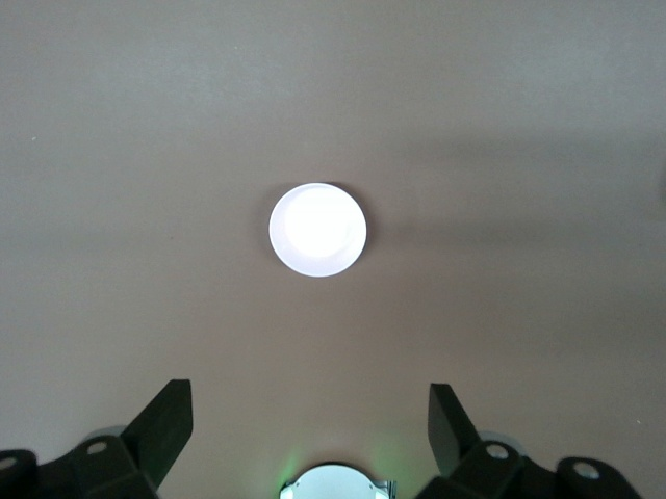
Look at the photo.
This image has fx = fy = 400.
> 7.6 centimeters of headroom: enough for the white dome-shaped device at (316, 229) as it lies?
Yes
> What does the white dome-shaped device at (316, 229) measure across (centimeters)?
Roughly 12.1 centimeters
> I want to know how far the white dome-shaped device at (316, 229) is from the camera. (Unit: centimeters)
Roughly 53.7 centimeters
